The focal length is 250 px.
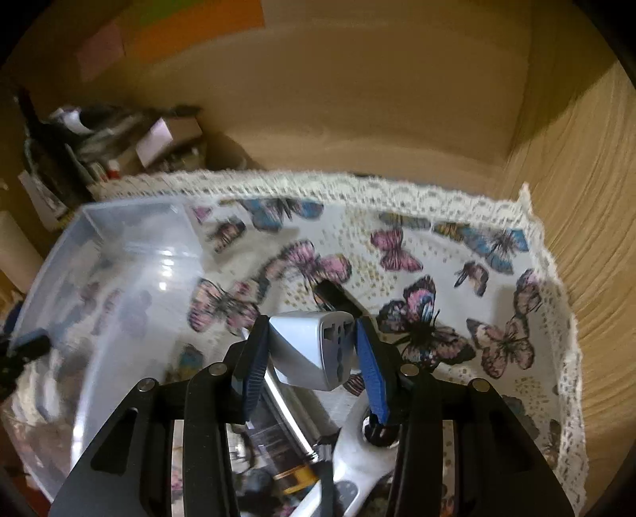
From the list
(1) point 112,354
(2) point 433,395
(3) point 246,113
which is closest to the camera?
(2) point 433,395

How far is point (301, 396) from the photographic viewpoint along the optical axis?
14.2cm

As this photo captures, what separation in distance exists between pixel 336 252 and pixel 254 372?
14.9cm

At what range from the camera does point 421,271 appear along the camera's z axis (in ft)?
0.641

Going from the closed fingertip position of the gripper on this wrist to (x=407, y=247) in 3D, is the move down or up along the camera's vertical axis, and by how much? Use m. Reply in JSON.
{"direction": "up", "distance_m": 0.052}

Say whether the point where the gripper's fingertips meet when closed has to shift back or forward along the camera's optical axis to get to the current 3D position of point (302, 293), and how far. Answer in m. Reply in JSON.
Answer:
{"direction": "forward", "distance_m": 0.062}

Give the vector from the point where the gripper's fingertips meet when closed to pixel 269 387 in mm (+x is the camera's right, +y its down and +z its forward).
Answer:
(-28, 41, 10)

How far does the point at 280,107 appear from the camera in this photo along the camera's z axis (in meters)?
0.260

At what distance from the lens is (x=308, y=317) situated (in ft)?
0.341

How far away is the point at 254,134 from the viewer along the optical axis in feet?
0.968

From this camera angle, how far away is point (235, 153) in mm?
320

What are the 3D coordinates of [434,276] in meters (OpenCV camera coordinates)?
(0.105, 0.011, 0.190)

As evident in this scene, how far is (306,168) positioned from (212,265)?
0.193m

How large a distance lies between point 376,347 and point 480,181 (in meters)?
0.311

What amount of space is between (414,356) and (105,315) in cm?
28.0

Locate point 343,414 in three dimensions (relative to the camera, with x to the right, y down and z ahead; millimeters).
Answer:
(20, 95, 133)

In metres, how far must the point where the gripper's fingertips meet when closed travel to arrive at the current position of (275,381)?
0.047

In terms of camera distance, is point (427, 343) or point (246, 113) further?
point (246, 113)

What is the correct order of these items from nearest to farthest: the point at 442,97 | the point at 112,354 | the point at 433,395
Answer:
1. the point at 433,395
2. the point at 112,354
3. the point at 442,97

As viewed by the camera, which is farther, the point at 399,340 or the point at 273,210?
the point at 273,210

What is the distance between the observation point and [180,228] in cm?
18.1

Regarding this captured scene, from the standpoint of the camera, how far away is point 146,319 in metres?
0.178

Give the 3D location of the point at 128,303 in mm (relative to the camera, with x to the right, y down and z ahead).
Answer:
(-176, 38, 187)

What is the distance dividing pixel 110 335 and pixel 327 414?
0.666ft

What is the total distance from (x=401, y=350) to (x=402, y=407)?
0.103 m

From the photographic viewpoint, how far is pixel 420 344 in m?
0.158

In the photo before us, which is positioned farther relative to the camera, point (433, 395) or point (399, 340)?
point (399, 340)
